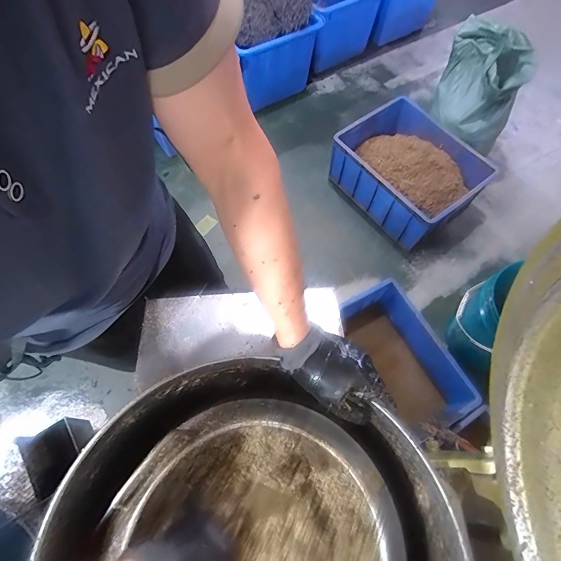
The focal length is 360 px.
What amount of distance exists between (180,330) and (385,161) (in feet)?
3.875

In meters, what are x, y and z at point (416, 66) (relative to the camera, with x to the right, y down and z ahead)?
(0.707, -1.110, 1.845)

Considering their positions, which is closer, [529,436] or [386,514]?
[529,436]

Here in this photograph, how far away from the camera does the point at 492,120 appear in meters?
1.366

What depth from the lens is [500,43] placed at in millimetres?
1279

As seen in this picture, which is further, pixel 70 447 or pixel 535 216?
pixel 535 216

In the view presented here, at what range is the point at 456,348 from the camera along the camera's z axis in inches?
45.85

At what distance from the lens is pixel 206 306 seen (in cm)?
56.0

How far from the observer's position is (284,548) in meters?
0.536

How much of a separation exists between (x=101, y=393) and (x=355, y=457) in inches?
41.66

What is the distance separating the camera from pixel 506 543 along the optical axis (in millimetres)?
445

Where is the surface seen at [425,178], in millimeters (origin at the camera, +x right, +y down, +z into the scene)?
(555, -393, 1364)

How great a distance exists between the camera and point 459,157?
1.470 meters

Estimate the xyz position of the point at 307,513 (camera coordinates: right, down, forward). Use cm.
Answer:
(4.4, 37.0, 56.5)

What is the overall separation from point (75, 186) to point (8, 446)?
4.300 feet

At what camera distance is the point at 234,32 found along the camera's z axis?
0.818 feet

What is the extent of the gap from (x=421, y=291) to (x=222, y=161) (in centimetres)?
128.7

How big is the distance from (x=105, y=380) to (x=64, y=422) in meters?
0.281

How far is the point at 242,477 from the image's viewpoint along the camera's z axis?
1.921 ft

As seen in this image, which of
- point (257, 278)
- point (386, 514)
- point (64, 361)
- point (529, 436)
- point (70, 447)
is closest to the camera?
point (529, 436)

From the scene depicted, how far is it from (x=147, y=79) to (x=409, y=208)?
119.1 cm

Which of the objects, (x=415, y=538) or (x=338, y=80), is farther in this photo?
(x=338, y=80)

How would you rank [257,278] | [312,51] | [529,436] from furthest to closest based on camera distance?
1. [312,51]
2. [257,278]
3. [529,436]
